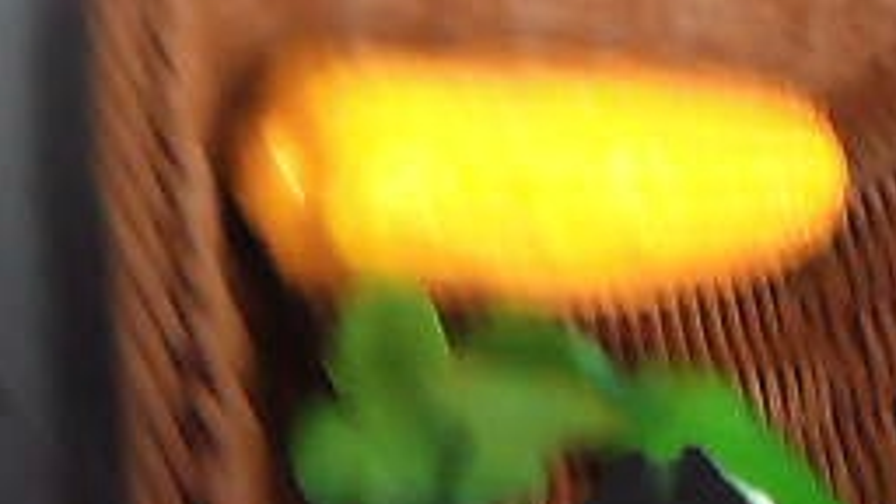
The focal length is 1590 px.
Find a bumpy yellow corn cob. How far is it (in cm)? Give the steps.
Pixel: (467, 176)
Opposite edges: (534, 302), (545, 61)
Size in pixels = sqrt((545 - 534)^2 + (302 - 61)^2) = 241 px
Actual size ≈ 4.5 cm
Distance = focal length * actual size / size in pixels = 1590 * 4.5 / 241 = 29.7 cm
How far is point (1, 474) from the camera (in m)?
0.267
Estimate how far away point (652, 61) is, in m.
0.345
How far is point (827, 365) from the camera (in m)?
0.355
